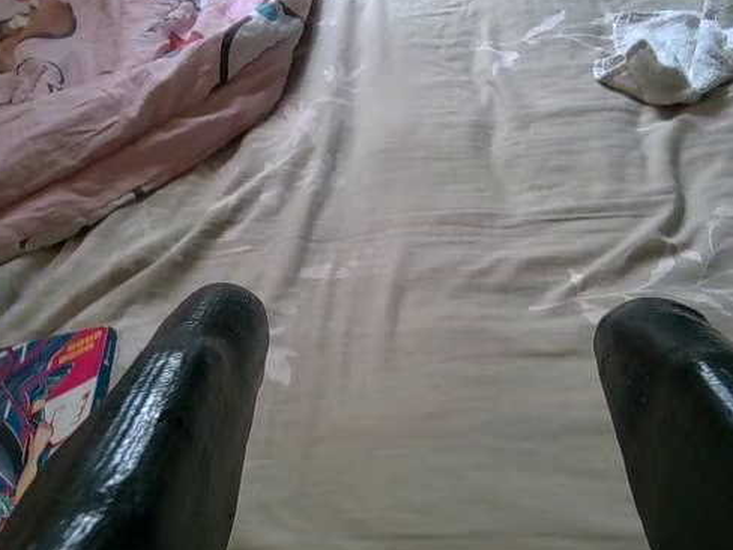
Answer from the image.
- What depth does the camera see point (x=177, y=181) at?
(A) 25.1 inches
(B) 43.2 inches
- (A)
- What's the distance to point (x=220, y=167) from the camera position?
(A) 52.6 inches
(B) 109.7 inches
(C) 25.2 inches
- (C)
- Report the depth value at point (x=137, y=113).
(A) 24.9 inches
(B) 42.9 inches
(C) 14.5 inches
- (A)
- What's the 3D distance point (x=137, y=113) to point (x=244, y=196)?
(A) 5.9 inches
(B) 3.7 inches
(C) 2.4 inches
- (A)
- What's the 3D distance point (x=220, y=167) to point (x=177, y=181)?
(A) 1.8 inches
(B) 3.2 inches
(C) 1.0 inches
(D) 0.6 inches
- (A)
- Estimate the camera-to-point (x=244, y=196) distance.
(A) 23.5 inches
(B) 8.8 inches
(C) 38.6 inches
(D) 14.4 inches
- (A)
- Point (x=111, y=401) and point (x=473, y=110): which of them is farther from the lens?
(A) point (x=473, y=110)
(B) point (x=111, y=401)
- (A)
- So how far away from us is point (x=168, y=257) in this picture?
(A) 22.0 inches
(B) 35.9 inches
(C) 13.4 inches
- (A)
